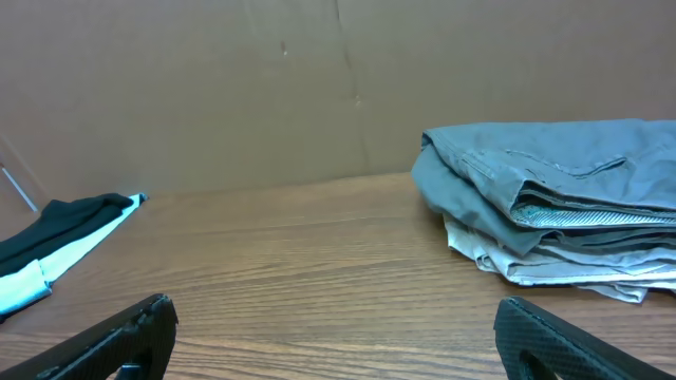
What's the z-distance of the spot at pixel (639, 172) from the camera in inches? Tell me briefly. Estimated at 12.7 inches.
Please tell me the depth of the spot at pixel (162, 62) as seen from the camera. I need it in inches. Answer in a sentence. It's about 24.3 inches away.
The spot at pixel (106, 169) is how far from the camera in inches? Tell me briefly. 30.2 inches.
Depth to the spot at pixel (161, 59), please. I need it in inches. Tell me briefly. 24.2 inches, roughly.
